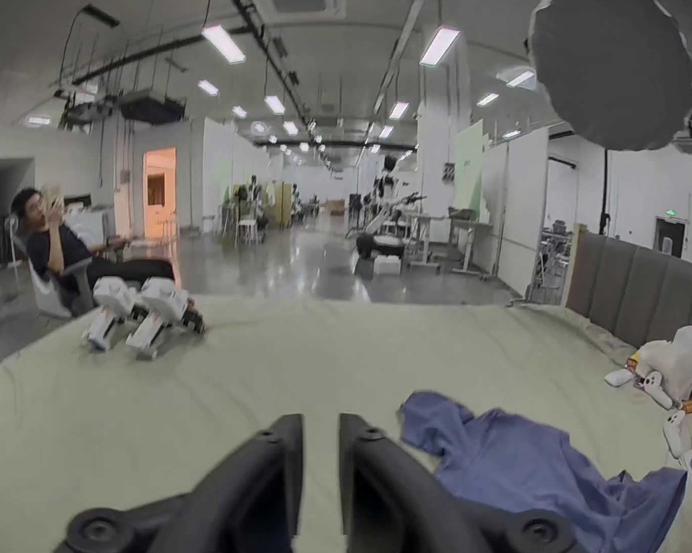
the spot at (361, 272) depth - 362 cm
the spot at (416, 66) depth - 537 cm
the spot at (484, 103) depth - 583 cm
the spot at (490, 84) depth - 553 cm
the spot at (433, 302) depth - 262 cm
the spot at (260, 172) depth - 692 cm
